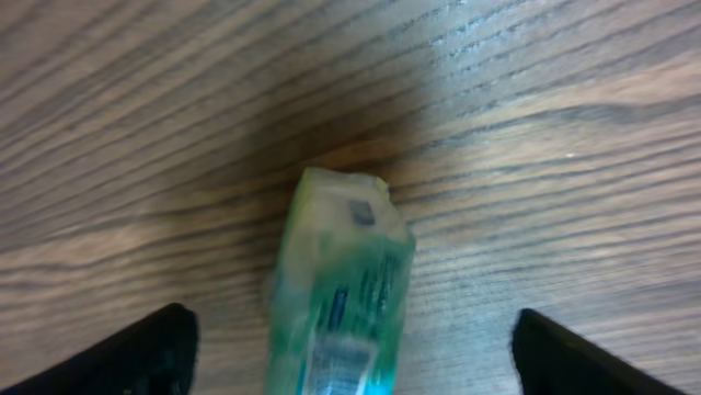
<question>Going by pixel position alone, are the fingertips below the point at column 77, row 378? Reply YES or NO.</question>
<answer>NO.</answer>
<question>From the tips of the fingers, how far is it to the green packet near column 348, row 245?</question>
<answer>It's 2.9cm.</answer>
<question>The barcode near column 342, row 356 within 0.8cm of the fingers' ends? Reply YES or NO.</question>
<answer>NO</answer>
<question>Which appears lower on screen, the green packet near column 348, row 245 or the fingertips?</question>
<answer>In the shot, the fingertips appear lower than the green packet near column 348, row 245.</answer>
